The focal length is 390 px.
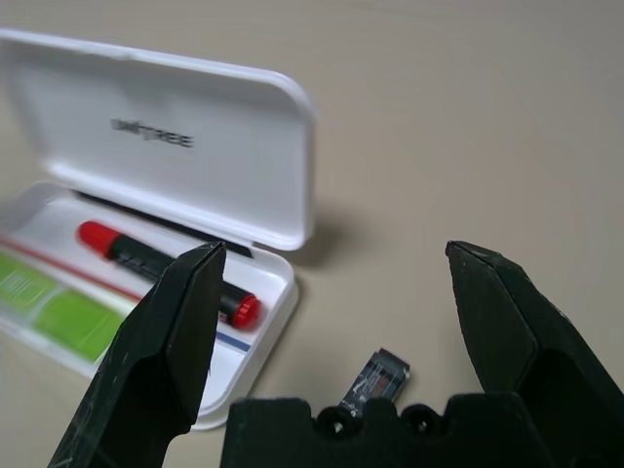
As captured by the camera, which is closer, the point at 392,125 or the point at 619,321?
the point at 619,321

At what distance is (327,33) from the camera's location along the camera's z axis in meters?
0.406

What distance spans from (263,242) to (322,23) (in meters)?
0.331

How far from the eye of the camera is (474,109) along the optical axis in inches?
11.70

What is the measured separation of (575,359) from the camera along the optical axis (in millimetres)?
71

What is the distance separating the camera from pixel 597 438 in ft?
0.215

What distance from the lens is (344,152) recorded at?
27.1 cm

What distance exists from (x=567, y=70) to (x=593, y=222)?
187 millimetres

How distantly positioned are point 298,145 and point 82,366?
0.140 m

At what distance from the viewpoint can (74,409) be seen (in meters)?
0.166

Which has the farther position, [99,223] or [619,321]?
[99,223]

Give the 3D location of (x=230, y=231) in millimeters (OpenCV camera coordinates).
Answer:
(-40, -1, 204)

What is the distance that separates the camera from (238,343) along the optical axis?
17.6 centimetres

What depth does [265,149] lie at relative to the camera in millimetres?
166

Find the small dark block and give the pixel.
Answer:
[375,381]

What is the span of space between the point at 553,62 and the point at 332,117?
0.211m

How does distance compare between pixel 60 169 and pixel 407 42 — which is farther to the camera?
pixel 407 42

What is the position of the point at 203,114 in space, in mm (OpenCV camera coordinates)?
(-46, -54, 173)
